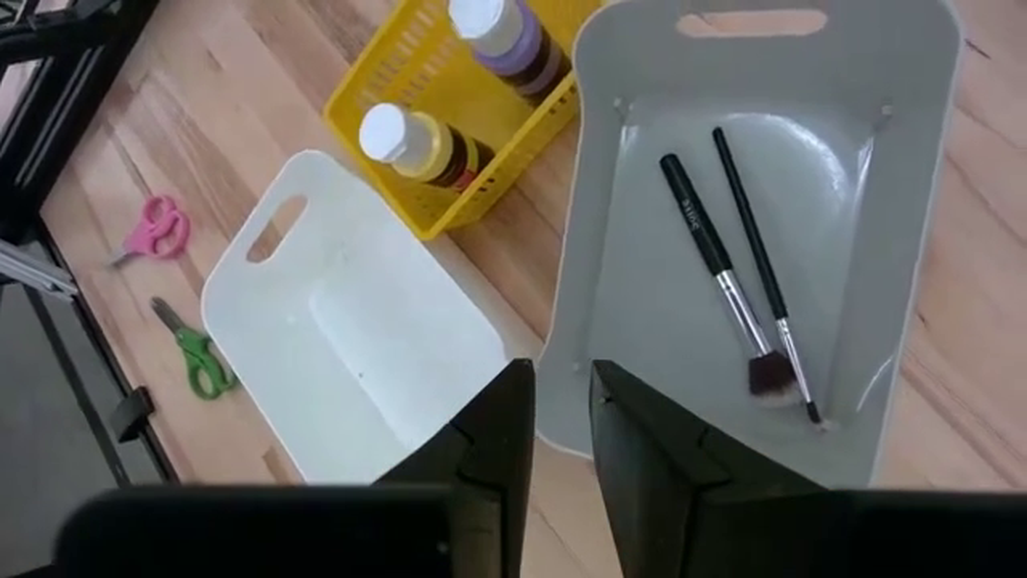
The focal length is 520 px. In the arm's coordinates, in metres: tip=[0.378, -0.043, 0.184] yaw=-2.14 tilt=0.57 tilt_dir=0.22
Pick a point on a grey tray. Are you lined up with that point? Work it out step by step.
Grey tray: pixel (642, 323)
Going straight down, the gripper lands at: (679, 337)
Offset right in the picture: about -0.019 m
Offset up in the picture: about 0.008 m
Picture right, in the arm's axes = (cos(yaw), sin(yaw)) = (cos(-2.14), sin(-2.14)) = (-0.539, -0.842)
Picture up, in the arm's axes = (-sin(yaw), cos(yaw)) = (0.842, -0.539)
Move = offset right * picture right + offset up * picture up = -0.019 * (-0.539, -0.842) + 0.008 * (0.842, -0.539) = (0.017, 0.012) m
Target = tip + move = (0.378, -0.043) + (0.017, 0.012) = (0.395, -0.031) m
Distance to move = sqrt(0.017^2 + 0.012^2) = 0.021 m
Lined up (within 0.02 m)? 0.021 >= 0.02, so no
